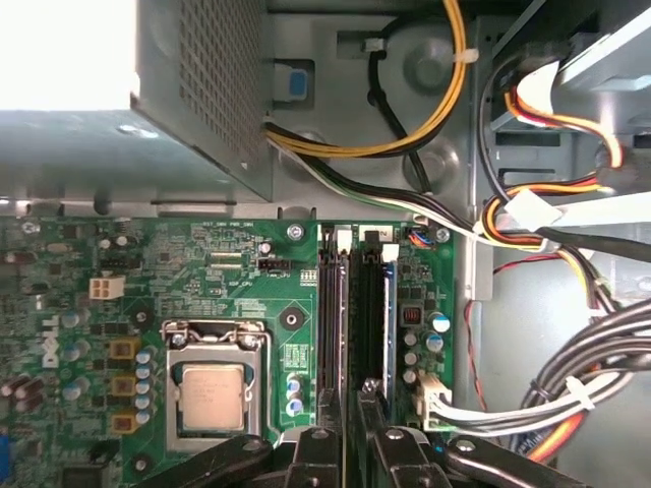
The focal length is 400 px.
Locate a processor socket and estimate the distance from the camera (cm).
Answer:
(215,390), 19.5 cm

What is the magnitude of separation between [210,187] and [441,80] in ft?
0.445

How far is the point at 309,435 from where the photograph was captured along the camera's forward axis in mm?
107

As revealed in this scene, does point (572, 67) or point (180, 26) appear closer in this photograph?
point (180, 26)

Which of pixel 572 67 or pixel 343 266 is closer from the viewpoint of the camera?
pixel 572 67

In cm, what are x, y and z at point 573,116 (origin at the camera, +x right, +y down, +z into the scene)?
(10.3, -5.5, 16.4)

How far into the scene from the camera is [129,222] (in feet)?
0.653

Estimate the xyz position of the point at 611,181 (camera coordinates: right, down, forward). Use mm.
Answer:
(90, -21, 124)

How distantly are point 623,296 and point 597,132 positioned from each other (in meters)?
0.066

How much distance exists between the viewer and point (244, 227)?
0.658ft

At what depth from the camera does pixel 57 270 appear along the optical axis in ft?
0.654

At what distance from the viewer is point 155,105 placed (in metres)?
0.065

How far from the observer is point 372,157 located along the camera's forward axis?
17.5 cm

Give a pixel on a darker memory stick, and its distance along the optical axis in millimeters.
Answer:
(343, 307), 175 millimeters

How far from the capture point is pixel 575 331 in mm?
214

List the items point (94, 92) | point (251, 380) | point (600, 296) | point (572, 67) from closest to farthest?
point (94, 92) < point (572, 67) < point (600, 296) < point (251, 380)

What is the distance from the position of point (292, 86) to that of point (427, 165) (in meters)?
0.081

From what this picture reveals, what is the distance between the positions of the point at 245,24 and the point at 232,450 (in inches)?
5.34

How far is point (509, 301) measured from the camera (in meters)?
0.214
